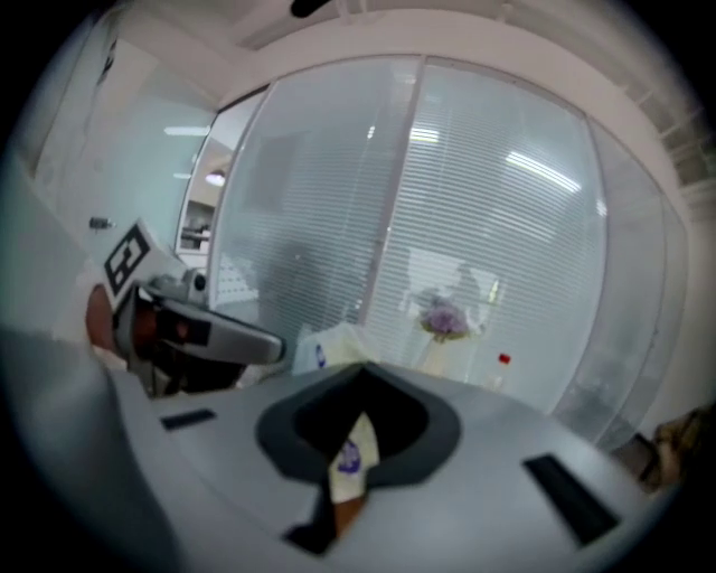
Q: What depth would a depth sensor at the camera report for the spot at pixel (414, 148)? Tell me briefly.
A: Maybe 575 mm.
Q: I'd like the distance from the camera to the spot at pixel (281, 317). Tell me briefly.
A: Around 782 mm.
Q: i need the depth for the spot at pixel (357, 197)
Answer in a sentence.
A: I'd say 646 mm.
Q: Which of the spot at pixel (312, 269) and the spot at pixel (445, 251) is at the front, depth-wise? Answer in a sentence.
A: Pretty sure it's the spot at pixel (445, 251).
